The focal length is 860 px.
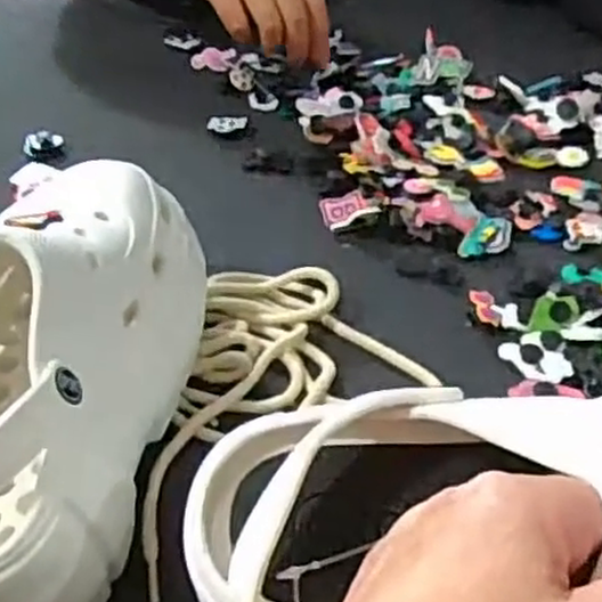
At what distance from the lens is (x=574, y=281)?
48.7 centimetres

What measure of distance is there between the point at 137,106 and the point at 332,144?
16.7cm

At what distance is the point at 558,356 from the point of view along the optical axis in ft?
1.458

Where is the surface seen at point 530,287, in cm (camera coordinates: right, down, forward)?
(13.0, -0.7, 49.7)

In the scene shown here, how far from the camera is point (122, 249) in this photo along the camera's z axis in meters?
0.384

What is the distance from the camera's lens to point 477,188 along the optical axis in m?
0.577

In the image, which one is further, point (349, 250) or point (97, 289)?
point (349, 250)

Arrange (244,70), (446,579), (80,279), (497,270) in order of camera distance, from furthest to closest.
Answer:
(244,70) > (497,270) > (80,279) > (446,579)

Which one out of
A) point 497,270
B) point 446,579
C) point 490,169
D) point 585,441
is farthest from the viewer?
point 490,169

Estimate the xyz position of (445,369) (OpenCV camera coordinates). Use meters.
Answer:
(0.075, 0.036, 0.451)

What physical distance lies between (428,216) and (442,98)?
0.523 ft

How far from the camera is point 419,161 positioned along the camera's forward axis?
59.5 cm

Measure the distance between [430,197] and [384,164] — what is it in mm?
60

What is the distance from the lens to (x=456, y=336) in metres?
0.472

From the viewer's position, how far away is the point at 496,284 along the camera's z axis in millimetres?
501

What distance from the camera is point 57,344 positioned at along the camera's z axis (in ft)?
1.102

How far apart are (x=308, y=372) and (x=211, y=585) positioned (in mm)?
176

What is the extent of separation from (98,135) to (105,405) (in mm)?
344

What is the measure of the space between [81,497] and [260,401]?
0.428ft

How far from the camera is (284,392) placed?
1.420ft

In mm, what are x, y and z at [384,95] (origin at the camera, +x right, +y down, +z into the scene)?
(63, -155, 663)

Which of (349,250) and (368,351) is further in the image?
(349,250)
